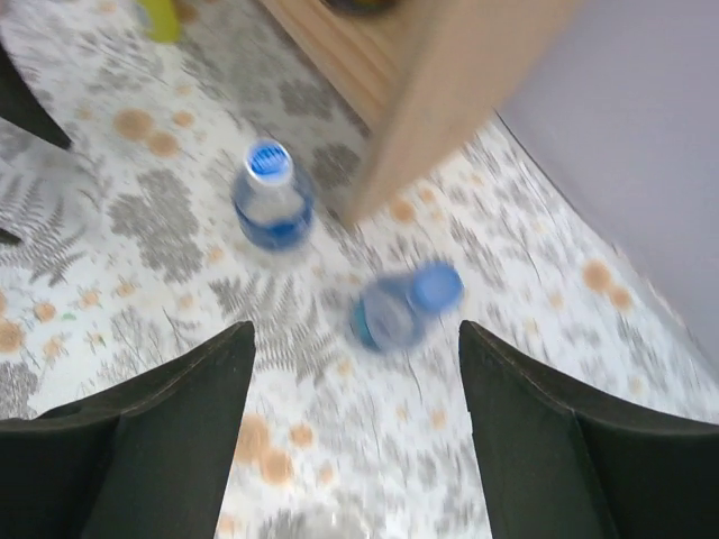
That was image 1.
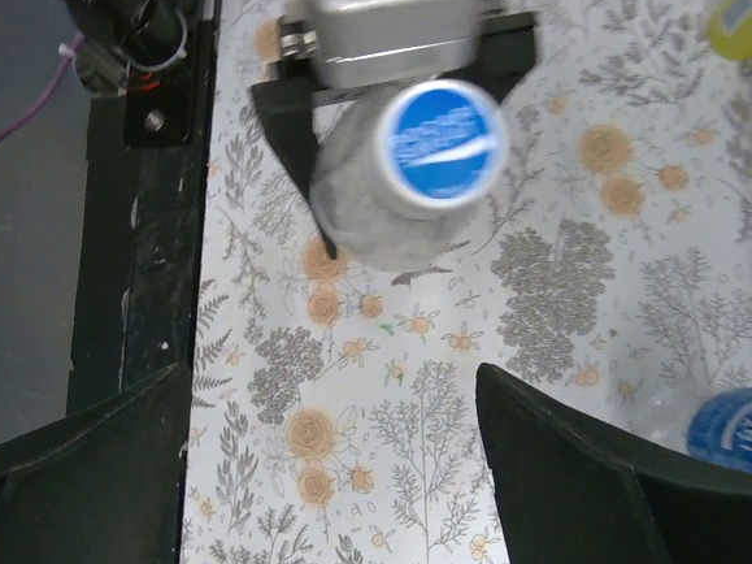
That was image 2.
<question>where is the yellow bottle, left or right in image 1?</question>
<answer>Left.</answer>
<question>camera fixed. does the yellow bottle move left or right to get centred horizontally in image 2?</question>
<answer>Left.</answer>
